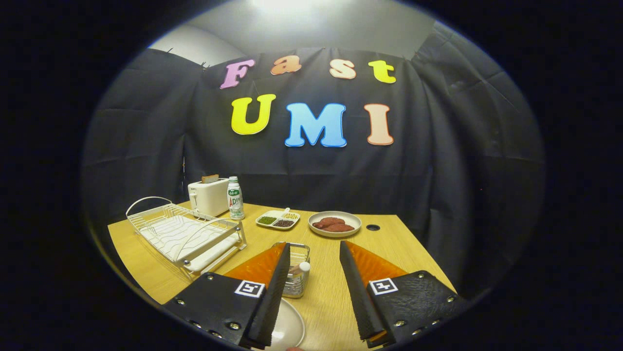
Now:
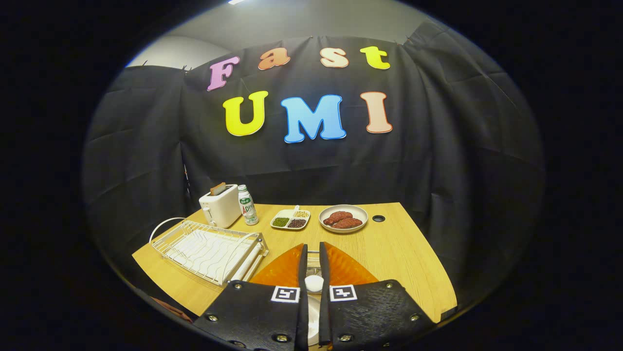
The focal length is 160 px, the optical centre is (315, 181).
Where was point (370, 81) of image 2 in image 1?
[375, 94]
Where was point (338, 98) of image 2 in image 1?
[342, 108]
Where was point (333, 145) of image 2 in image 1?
[332, 153]
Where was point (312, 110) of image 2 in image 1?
[316, 116]
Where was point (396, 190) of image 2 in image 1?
[394, 205]
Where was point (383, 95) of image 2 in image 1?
[387, 108]
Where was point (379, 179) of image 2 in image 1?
[377, 191]
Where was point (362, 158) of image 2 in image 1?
[361, 168]
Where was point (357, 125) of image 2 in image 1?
[359, 135]
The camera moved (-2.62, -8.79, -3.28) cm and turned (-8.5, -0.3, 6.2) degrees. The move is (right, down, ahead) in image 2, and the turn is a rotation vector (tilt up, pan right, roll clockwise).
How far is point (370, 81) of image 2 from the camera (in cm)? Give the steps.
Same point in image 1: (375, 94)
Lens distortion: too large to triangulate
Depth: about 74.3 cm
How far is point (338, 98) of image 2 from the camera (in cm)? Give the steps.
Same point in image 1: (342, 108)
Lens distortion: too large to triangulate
Depth: about 78.6 cm
